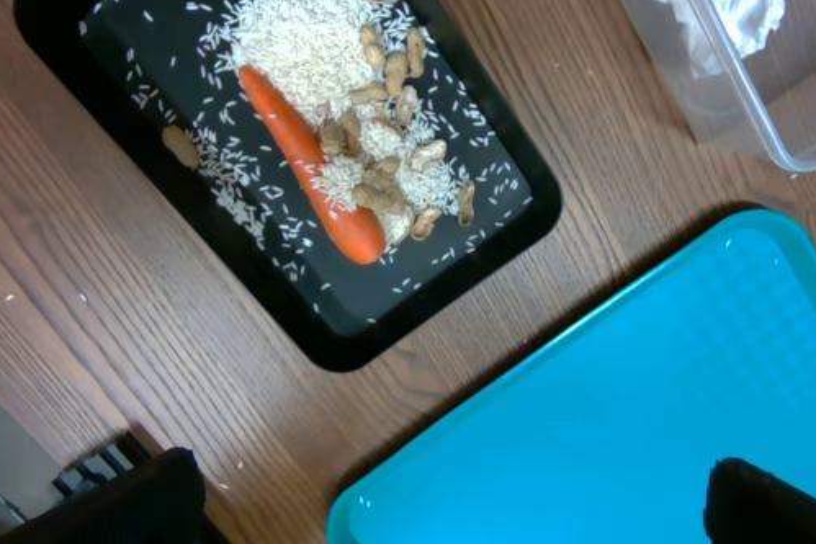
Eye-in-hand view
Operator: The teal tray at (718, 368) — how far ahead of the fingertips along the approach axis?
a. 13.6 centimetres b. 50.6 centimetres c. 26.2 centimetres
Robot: c
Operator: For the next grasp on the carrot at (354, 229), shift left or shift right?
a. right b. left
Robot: b
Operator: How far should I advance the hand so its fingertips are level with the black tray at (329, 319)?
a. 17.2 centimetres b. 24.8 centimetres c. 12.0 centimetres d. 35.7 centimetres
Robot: b
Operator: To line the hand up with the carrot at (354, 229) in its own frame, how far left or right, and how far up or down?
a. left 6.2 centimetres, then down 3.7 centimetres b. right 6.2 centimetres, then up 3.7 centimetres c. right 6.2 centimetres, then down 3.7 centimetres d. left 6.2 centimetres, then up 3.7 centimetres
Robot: a
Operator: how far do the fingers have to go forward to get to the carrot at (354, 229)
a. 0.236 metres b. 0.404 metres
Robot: a
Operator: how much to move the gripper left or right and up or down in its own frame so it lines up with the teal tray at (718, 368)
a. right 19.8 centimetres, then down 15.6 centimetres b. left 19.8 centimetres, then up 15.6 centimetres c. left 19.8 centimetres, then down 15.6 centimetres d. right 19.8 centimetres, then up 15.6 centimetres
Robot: a
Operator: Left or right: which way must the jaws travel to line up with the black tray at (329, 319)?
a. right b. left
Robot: b
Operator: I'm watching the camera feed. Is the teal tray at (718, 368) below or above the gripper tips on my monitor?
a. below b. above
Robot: b
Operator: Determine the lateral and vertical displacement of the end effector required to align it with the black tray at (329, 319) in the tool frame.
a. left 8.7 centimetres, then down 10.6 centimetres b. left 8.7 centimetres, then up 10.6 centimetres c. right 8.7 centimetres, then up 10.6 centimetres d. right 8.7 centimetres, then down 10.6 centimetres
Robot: a
